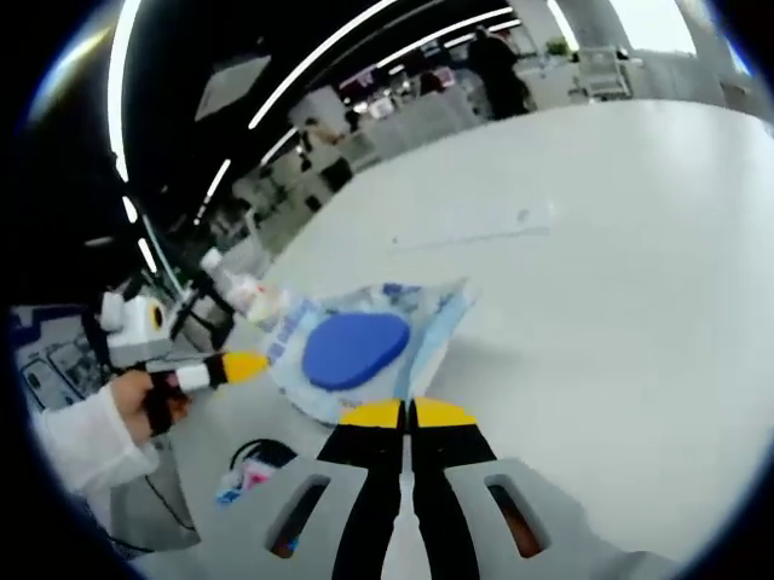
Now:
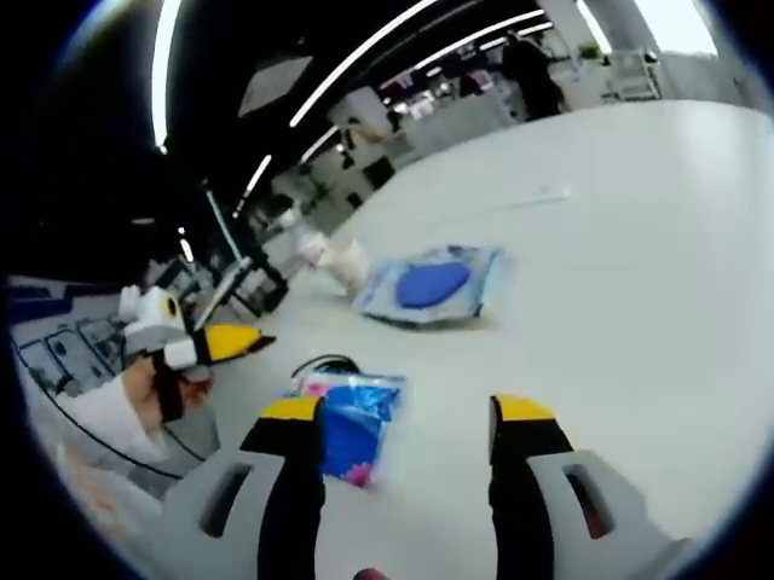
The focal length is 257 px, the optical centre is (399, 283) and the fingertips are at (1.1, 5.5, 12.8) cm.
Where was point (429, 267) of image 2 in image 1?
[356, 317]
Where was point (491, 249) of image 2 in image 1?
[442, 291]
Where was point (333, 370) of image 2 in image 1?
[266, 458]
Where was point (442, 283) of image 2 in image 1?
[367, 350]
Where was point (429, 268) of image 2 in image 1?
[356, 320]
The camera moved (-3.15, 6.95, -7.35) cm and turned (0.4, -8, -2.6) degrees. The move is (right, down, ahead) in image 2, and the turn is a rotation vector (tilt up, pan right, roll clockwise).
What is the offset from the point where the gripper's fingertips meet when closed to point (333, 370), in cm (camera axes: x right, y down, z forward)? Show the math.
In image 1: (266, 458)
Lens distortion: too large to triangulate
Depth ≈ 27.5 cm
Right of the camera ≈ -7.6 cm
Down from the camera ≈ 9.9 cm
Offset = (right, down, depth) - fingertips = (-7.6, 9.9, 27.5) - (1.1, 5.5, 12.8) = (-8.7, 4.4, 14.7) cm
Is that point where the fingertips would close? no
